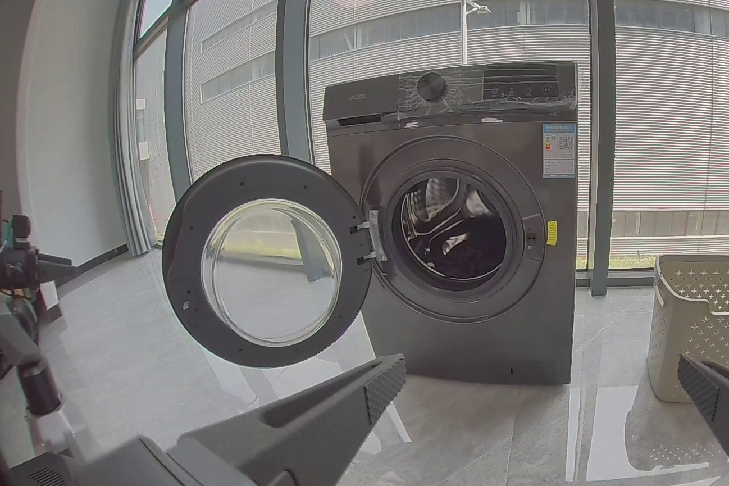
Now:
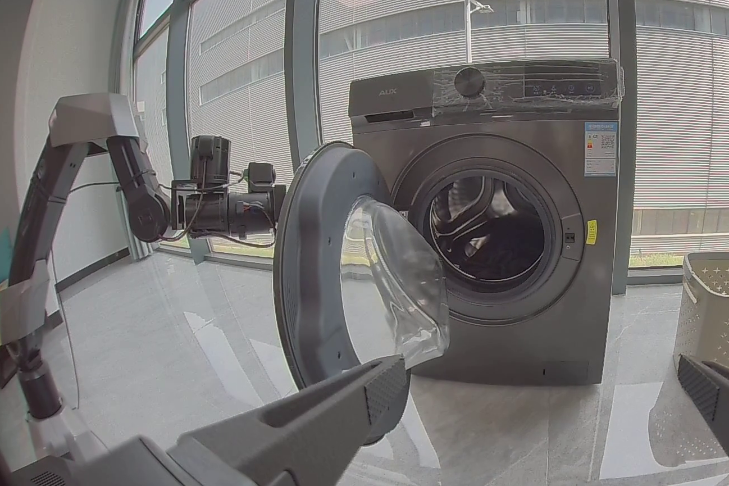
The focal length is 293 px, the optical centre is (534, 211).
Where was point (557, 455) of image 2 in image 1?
[519, 453]
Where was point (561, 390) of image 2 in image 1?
[530, 389]
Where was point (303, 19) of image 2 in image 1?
[293, 23]
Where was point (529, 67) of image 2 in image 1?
[488, 70]
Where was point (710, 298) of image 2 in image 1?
[675, 301]
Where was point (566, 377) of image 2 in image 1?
[537, 376]
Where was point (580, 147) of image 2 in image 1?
[538, 148]
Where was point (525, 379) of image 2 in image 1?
[494, 377]
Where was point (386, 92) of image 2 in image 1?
[356, 97]
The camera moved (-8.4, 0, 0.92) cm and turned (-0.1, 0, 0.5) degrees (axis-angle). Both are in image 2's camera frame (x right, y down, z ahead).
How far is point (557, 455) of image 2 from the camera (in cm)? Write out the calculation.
In image 1: (519, 453)
Lens distortion: too large to triangulate
Depth ≈ 54.9 cm
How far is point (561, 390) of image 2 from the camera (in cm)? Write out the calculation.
In image 1: (530, 389)
Lens distortion: too large to triangulate
Depth ≈ 74.1 cm
